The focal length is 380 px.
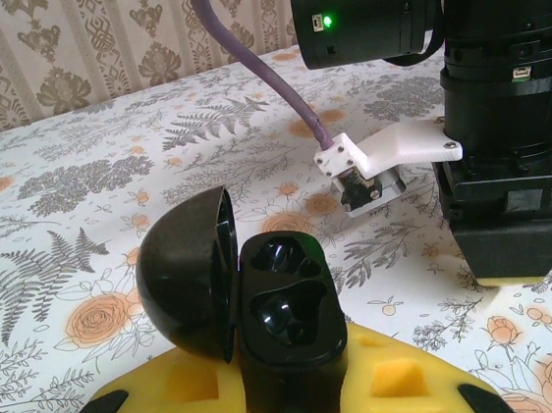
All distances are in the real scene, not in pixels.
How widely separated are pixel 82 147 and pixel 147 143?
0.079 meters

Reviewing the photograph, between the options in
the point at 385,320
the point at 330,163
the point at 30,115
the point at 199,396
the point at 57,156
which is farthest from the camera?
the point at 30,115

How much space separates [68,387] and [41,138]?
0.361 meters

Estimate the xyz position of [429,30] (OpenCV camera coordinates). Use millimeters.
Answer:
(73, -84, 178)

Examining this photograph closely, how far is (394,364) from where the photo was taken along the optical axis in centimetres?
7.0

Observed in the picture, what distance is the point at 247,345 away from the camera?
6.8 centimetres

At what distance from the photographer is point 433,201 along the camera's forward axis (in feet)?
1.050

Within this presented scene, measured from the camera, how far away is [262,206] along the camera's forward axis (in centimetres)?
33.4

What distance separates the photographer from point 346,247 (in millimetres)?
286

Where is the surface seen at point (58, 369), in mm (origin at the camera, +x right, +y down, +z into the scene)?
(-129, 96, 228)

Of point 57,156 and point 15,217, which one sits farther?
point 57,156

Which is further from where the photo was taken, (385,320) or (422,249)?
(422,249)

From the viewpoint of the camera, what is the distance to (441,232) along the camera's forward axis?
11.43 inches

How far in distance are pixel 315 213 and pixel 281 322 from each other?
247 millimetres

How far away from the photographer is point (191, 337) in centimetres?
6.4

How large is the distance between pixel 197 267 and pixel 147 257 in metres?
0.011

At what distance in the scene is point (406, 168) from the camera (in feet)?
1.185

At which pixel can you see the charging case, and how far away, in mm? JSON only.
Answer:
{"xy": [292, 333], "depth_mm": 75}
